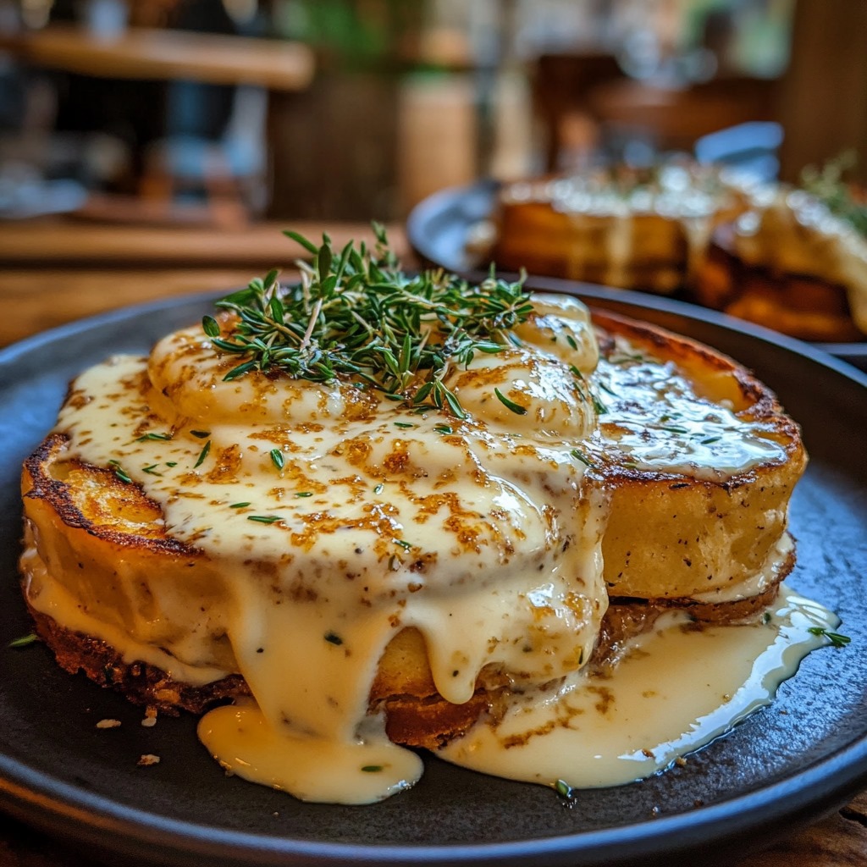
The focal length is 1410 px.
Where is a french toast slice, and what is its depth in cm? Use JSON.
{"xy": [641, 548], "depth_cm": 28.8}
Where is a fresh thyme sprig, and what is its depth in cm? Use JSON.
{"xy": [368, 323], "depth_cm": 31.9}
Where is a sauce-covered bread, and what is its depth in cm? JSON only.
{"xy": [410, 524], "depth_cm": 25.9}
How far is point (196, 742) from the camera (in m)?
0.257
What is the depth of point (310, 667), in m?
0.256
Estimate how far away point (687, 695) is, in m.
0.273
